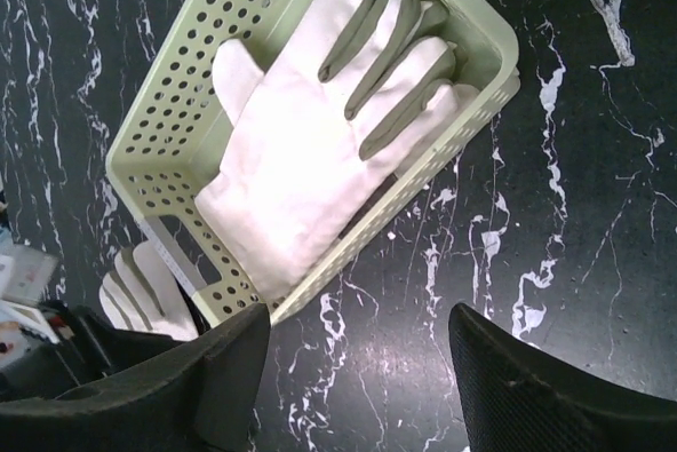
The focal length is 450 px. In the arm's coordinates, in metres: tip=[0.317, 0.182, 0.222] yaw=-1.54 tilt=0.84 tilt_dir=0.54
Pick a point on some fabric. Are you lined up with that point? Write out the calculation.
Fabric: at (303, 165)
Spot straight below the gripper: (497, 242)
Gap right in the image ≈ -0.149 m
Gap up in the image ≈ 0.057 m
Image right, in the arm's axes = (cos(yaw), sin(yaw)) = (cos(-1.54), sin(-1.54)) = (0.031, -1.000)
Image up, in the arm's axes = (-sin(yaw), cos(yaw)) = (1.000, 0.031)
Move = gap right · image right + gap up · image up = -0.149 · (0.031, -1.000) + 0.057 · (1.000, 0.031) = (0.052, 0.151) m
New position = tip + move = (0.317, 0.182) + (0.052, 0.151) = (0.369, 0.333) m
Distance to move = √(0.052² + 0.151²) = 0.160 m
Lined up (within 0.02 m)? 0.160 ≥ 0.02, so no
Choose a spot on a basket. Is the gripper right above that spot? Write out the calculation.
Basket: at (168, 145)
Spot straight below the gripper: (497, 242)
Gap right in the image ≈ -0.294 m
Gap up in the image ≈ 0.076 m
Image right, in the arm's axes = (cos(yaw), sin(yaw)) = (cos(-1.54), sin(-1.54)) = (0.031, -1.000)
Image up, in the arm's axes = (-sin(yaw), cos(yaw)) = (1.000, 0.031)
Move = gap right · image right + gap up · image up = -0.294 · (0.031, -1.000) + 0.076 · (1.000, 0.031) = (0.067, 0.296) m
New position = tip + move = (0.317, 0.182) + (0.067, 0.296) = (0.384, 0.478) m
Distance to move = √(0.067² + 0.296²) = 0.303 m
Lined up (within 0.02 m)? 0.303 ≥ 0.02, so no
